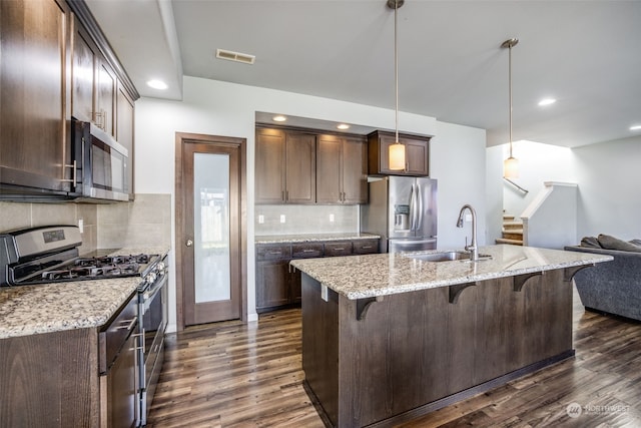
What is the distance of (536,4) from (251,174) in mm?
2829

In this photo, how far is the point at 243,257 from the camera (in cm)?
332

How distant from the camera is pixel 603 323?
10.7 feet

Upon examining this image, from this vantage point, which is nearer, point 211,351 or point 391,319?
point 391,319

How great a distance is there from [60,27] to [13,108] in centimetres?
63

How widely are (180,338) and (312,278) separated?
1.88 meters

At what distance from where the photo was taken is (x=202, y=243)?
3225 millimetres

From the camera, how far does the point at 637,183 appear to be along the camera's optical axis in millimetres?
6156

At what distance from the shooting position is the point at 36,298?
127cm

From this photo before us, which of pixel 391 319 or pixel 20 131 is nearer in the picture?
pixel 20 131

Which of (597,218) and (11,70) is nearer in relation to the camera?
(11,70)

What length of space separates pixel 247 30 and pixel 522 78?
2.96 m

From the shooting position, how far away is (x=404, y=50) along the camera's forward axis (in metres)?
2.68

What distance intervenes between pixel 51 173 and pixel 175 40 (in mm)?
1565

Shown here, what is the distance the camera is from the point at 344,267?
1.91m

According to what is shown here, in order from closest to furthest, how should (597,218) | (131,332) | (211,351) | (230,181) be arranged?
(131,332) → (211,351) → (230,181) → (597,218)

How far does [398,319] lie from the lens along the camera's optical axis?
68.6 inches

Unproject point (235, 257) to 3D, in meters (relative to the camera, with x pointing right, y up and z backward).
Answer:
(-0.95, -0.49, -3.33)

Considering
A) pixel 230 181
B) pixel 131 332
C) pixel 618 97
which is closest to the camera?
pixel 131 332

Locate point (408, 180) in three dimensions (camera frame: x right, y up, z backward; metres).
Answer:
(1.22, 0.46, -4.10)

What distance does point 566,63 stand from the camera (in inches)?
116

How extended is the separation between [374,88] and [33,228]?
10.9ft

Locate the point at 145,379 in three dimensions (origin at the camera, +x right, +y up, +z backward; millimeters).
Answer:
(-1001, -946, -1689)
